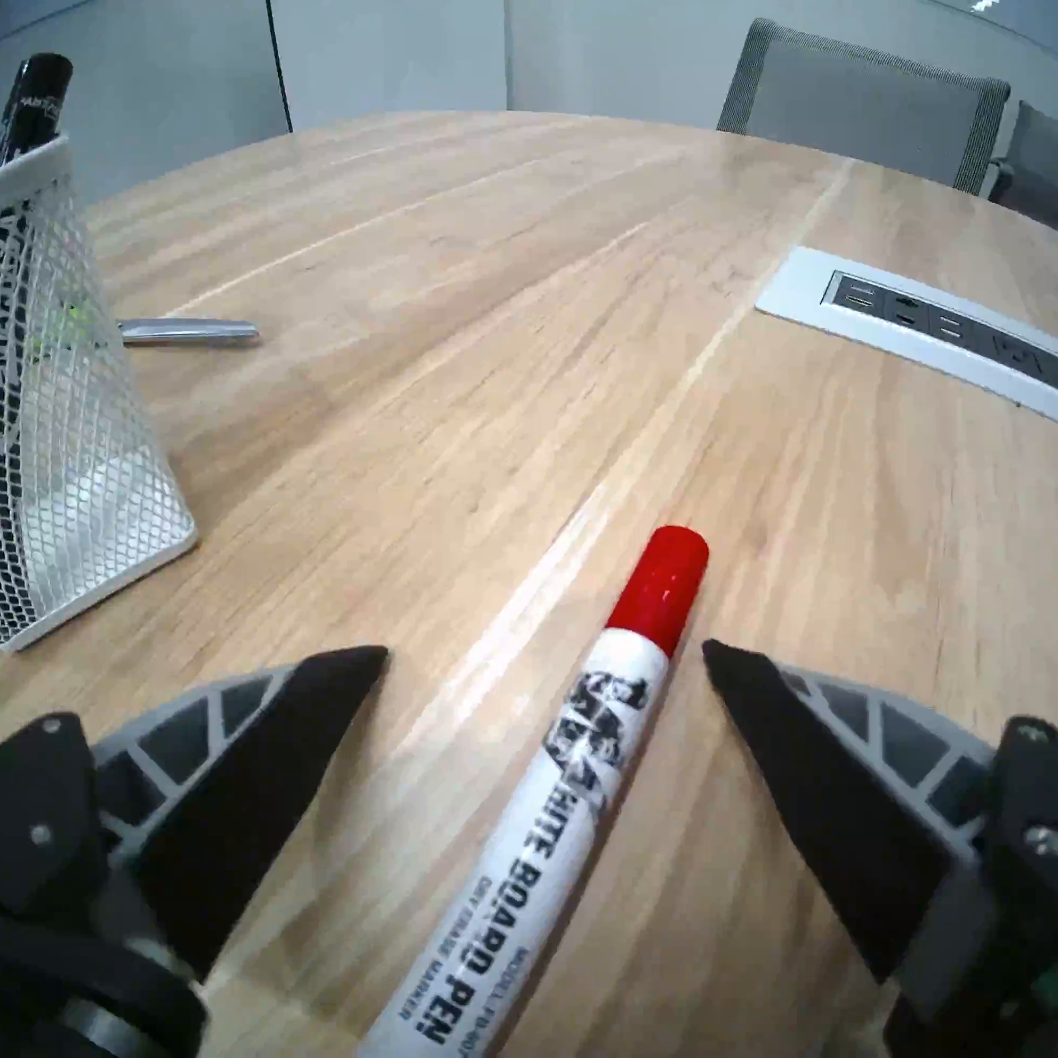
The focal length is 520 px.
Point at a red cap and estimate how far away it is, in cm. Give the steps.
Position in the image: (660, 589)
Edge pixels: (633, 571), (693, 600)
Size in pixels = √((693 − 633)² + (600 − 571)²) = 67 px
Real size ≈ 1.6 cm
Distance from the camera = focal length × real size / size in pixels = 520 × 1.6 / 67 = 12.4 cm
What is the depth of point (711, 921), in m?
0.087
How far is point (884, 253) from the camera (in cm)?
33.2
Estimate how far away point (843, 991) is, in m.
0.075
